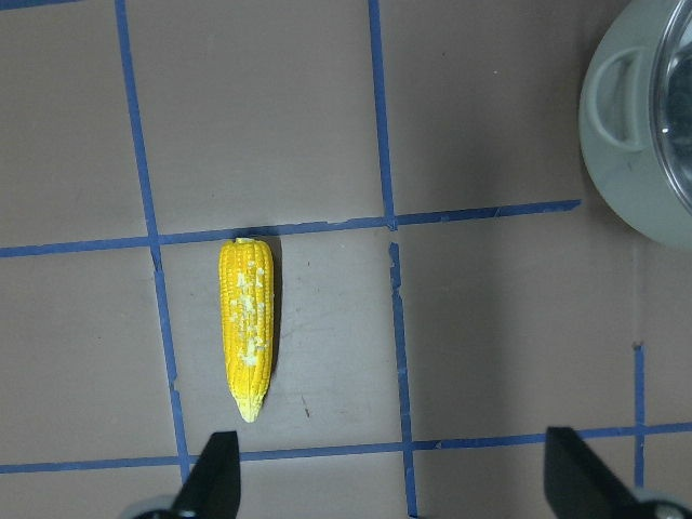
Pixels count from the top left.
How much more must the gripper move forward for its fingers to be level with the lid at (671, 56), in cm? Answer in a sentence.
Along where the gripper points, the separation between its tips and the lid at (671, 56) is 20.2 cm.
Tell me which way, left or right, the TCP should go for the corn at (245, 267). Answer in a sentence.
With the gripper as reference, the corn at (245, 267) sits to the left.
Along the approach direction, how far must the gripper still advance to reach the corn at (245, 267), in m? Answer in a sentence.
Counting only the direction the gripper points, the corn at (245, 267) is ahead of the jaw tips by 0.300 m.
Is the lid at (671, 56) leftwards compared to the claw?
no
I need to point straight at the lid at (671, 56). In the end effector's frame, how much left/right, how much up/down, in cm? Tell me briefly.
Move 20.6 cm to the right and 17.6 cm up.
